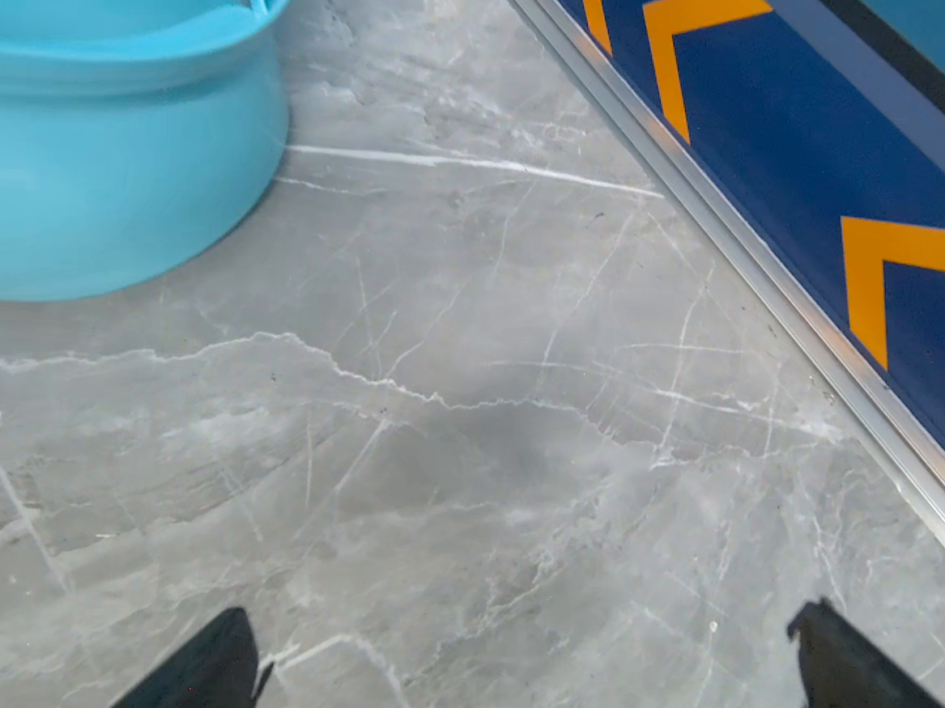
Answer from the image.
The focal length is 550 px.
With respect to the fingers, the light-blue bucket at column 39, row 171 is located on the left.
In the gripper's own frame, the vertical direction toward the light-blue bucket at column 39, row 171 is up.
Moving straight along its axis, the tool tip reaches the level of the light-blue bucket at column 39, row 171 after 9.2 cm.
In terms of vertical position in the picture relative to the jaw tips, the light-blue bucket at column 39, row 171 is further up.
